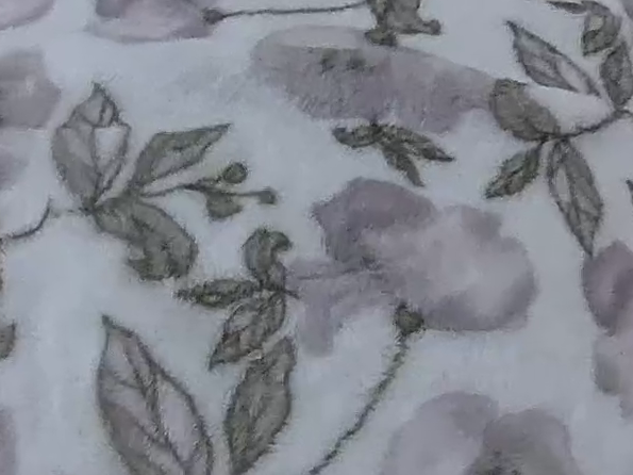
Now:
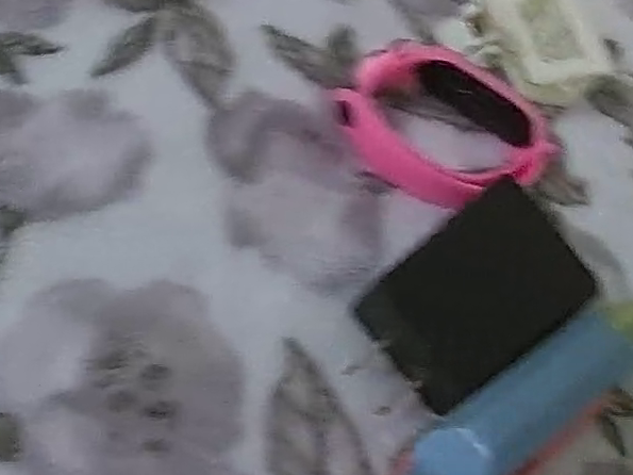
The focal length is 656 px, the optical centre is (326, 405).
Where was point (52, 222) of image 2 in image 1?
[448, 333]
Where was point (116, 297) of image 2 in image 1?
[500, 418]
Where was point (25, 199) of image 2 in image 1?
[424, 304]
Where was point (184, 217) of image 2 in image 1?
[561, 356]
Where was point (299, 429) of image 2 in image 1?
out of view
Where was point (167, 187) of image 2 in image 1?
[549, 324]
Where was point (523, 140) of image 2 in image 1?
out of view
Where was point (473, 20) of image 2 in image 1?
out of view
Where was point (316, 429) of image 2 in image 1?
out of view
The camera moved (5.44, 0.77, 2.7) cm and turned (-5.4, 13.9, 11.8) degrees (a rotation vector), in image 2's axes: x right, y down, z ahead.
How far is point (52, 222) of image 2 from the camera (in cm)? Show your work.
Same point in image 1: (448, 333)
Lens distortion: too large to triangulate
Estimated depth ≈ 15.3 cm
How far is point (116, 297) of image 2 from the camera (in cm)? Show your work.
Same point in image 1: (500, 418)
Lens distortion: too large to triangulate
Estimated depth ≈ 15.5 cm
